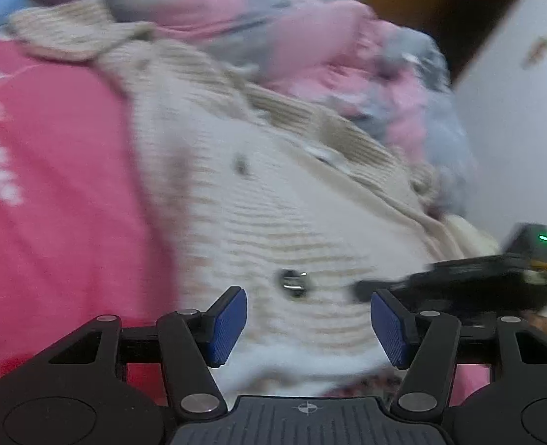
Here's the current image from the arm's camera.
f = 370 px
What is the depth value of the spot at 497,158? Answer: Roughly 1.681m
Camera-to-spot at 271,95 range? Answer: Roughly 0.634m
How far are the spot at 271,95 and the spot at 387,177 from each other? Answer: Roughly 0.265m
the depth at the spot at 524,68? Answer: Roughly 1.633m
